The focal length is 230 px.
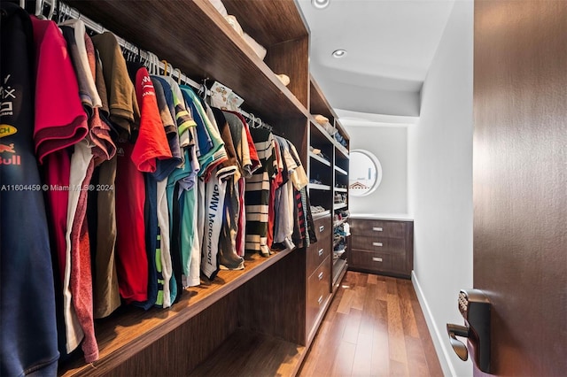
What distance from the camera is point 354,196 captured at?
13.5 ft

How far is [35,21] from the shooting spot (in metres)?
0.43

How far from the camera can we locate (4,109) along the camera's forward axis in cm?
37

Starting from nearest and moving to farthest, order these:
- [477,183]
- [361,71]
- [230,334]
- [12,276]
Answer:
[12,276]
[477,183]
[230,334]
[361,71]

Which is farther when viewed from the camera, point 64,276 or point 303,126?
point 303,126

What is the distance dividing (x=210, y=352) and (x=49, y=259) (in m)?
1.39

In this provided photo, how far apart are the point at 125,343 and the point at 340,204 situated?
8.67 feet

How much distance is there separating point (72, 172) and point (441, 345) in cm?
214

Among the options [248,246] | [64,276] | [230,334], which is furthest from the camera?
[230,334]

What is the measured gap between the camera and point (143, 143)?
532 millimetres

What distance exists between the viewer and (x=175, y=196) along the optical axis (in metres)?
0.66

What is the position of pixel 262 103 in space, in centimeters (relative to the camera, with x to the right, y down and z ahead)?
(-12, -49, 132)

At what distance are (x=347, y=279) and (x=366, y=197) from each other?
1.52m

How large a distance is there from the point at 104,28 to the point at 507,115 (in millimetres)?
997

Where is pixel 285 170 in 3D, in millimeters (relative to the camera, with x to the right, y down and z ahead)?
(12, -98, 1237)

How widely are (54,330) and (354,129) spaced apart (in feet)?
14.0

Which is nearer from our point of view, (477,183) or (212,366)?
(477,183)

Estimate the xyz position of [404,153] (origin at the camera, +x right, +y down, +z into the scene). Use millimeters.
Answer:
(2007, -581, 3814)

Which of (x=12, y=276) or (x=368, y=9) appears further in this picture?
(x=368, y=9)

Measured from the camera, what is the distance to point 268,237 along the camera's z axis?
3.94 feet

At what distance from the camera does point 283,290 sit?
1.58 metres

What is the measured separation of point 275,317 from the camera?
1.60 m

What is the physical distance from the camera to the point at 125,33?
73cm
